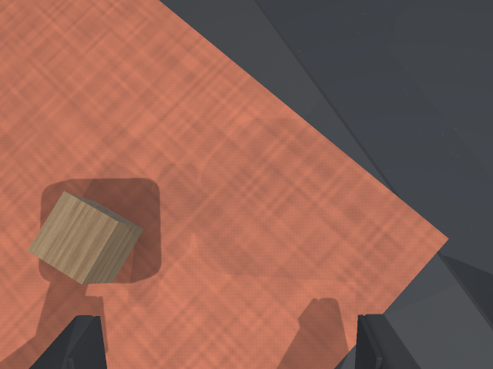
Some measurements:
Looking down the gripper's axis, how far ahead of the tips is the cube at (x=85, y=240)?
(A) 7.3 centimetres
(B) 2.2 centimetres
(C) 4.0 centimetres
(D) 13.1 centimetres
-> (B)
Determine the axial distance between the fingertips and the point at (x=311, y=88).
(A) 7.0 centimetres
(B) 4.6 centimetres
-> (A)
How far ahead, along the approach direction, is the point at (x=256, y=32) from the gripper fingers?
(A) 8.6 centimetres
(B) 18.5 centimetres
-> (A)
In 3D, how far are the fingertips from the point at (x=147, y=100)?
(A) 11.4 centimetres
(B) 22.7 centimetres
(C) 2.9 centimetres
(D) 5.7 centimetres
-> (A)
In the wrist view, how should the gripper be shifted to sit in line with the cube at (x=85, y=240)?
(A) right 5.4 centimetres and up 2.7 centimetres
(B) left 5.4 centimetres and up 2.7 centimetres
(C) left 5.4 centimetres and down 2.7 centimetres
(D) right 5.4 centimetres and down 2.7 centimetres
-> (B)
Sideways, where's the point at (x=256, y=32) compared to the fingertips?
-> right 0.9 centimetres
